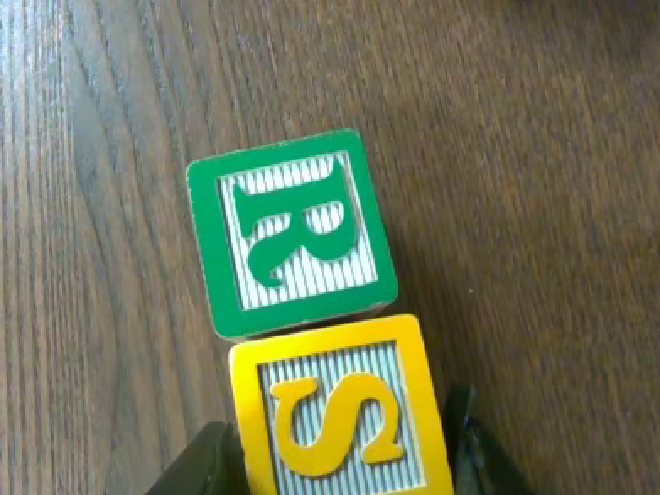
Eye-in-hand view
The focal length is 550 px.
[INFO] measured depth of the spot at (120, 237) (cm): 11.9
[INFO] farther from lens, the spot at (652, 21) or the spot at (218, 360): spot at (652, 21)
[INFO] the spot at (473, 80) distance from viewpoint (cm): 13.1
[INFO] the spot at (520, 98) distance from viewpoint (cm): 13.0
